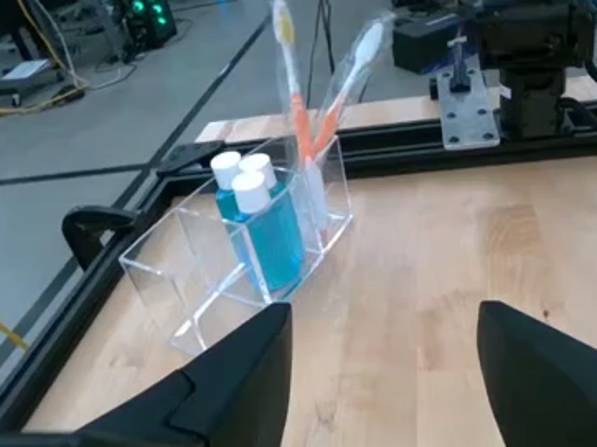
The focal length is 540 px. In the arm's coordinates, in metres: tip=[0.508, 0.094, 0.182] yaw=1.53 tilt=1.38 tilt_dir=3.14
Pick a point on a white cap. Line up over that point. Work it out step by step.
White cap: pixel (249, 182)
Where the gripper would land: below the image
Error right in the image ≈ -0.083 m
Error up in the image ≈ 0.237 m
Image right, in the arm's axes = (cos(yaw), sin(yaw)) = (cos(1.53), sin(1.53)) = (0.041, 0.999)
Image up, in the arm's axes = (-sin(yaw), cos(yaw)) = (-0.999, 0.041)
Move = error right · image right + error up · image up = -0.083 · (0.041, 0.999) + 0.237 · (-0.999, 0.041) = (-0.240, -0.073) m
Target = tip + move = (0.508, 0.094) + (-0.240, -0.073) = (0.268, 0.021) m
Distance to move = √((-0.240)² + (-0.073)²) = 0.251 m
Lined up before the move (within 0.02 m)? 0.251 ≥ 0.02, so no
